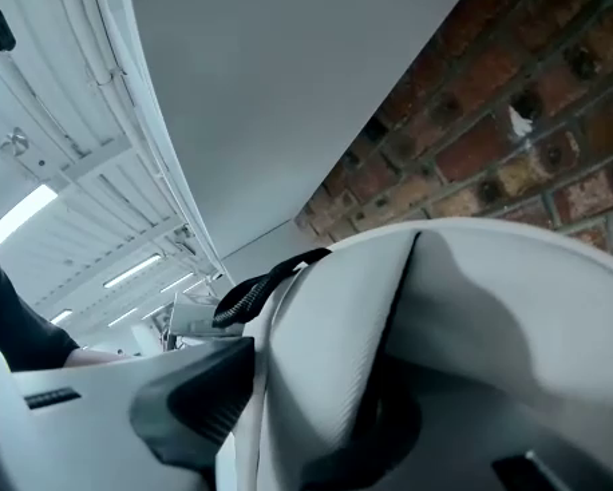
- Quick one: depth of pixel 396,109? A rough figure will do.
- 260 mm, roughly.
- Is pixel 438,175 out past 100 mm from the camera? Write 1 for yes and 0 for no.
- 1
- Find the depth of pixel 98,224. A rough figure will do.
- About 1850 mm.
